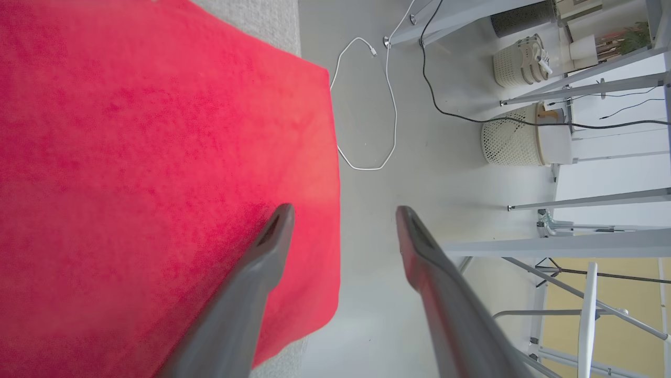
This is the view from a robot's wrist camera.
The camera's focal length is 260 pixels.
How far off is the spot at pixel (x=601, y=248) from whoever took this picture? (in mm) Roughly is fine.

489mm

